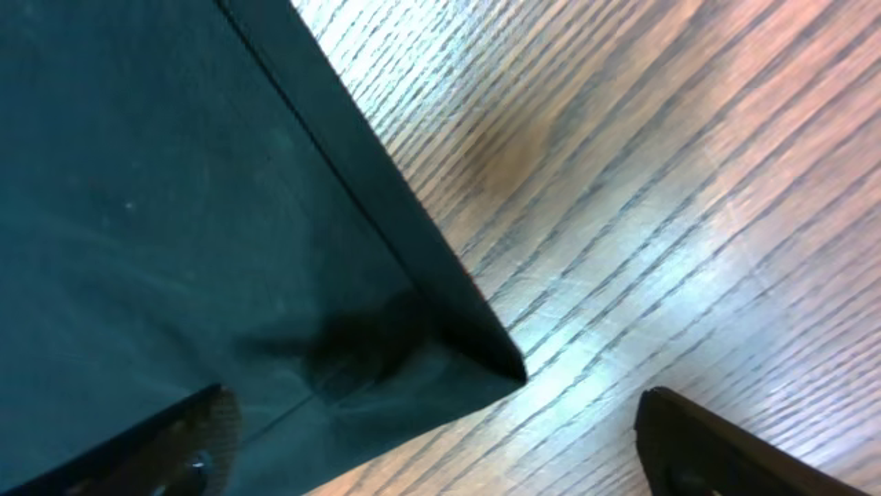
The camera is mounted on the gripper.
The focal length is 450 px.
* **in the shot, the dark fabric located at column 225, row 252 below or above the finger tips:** Above
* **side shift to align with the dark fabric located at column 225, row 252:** Left 7.0 cm
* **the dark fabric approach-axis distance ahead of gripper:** 6.0 cm
